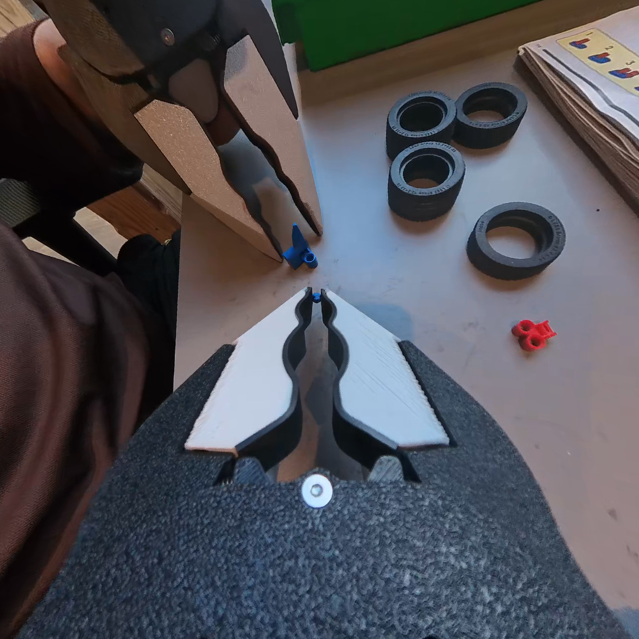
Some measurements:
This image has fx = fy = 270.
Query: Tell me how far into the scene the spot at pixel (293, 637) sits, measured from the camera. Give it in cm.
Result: 3.6 centimeters.
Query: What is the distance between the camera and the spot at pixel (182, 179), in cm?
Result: 14.5 centimeters.
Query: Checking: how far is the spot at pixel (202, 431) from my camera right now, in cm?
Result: 6.6 centimeters.
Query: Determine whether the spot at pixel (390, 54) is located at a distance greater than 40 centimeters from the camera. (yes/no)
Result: No.
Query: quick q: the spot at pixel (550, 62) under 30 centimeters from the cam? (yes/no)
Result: Yes.
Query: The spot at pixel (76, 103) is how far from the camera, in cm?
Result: 20.8 centimeters.
